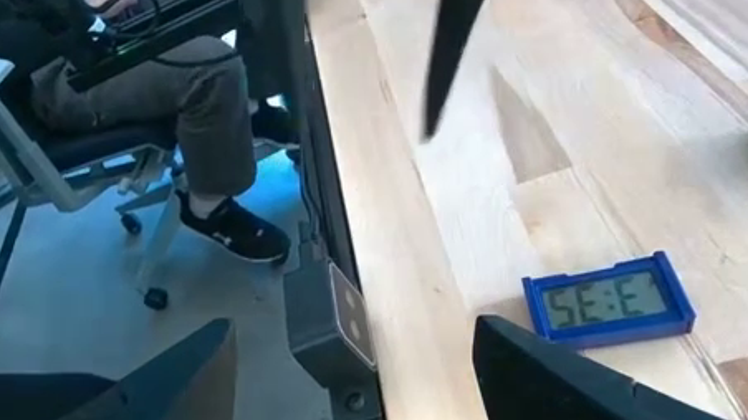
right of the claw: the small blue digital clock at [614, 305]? Yes.
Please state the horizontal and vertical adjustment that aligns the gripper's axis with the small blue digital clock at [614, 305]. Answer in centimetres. Go 12.1 centimetres right and 5.2 centimetres down.
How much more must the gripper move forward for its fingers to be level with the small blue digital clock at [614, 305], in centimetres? 11.5 centimetres from the fingertips.
